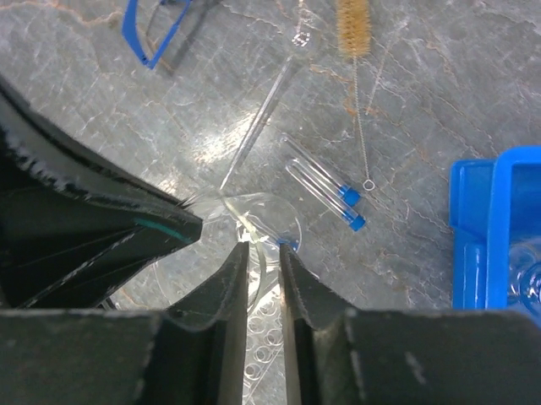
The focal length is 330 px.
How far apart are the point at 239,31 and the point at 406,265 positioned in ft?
0.836

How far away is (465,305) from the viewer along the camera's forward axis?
8.96 inches

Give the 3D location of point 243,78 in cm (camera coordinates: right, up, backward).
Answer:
(-2.3, 11.2, -29.7)

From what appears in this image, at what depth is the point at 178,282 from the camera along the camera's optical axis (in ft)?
1.057

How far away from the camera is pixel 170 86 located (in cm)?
30.7

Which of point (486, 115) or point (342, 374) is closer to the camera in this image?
point (342, 374)

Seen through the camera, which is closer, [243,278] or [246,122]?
[243,278]

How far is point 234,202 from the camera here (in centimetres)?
30.7

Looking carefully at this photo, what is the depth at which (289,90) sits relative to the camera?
0.292m

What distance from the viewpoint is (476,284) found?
215mm

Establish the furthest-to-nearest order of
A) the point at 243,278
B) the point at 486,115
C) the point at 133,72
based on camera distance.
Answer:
the point at 133,72
the point at 486,115
the point at 243,278

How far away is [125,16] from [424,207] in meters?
0.290

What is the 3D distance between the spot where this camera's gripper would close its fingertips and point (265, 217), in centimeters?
15.5

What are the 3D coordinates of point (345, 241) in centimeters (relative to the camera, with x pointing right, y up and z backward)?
(6.8, -3.4, -29.5)

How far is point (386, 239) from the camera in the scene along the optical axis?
29.0 cm

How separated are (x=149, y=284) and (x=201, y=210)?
3.69 inches

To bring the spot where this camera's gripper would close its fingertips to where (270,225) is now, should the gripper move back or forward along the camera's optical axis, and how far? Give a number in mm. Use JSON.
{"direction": "forward", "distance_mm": 155}

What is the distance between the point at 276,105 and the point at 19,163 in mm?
245

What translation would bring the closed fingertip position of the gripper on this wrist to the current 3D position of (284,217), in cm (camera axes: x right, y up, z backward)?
(1.6, 0.8, -15.3)

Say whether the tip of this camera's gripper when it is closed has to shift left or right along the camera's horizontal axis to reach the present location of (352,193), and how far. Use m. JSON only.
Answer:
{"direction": "right", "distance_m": 0.073}

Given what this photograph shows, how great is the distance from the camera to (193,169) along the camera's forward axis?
1.019ft

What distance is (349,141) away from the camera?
11.33 inches

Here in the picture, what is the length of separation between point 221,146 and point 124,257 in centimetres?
19.0

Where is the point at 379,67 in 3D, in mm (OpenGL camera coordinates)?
(94, 115, -279)

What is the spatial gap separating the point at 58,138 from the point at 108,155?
243 mm

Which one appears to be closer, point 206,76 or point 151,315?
point 151,315

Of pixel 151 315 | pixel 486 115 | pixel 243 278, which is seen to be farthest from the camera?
pixel 486 115
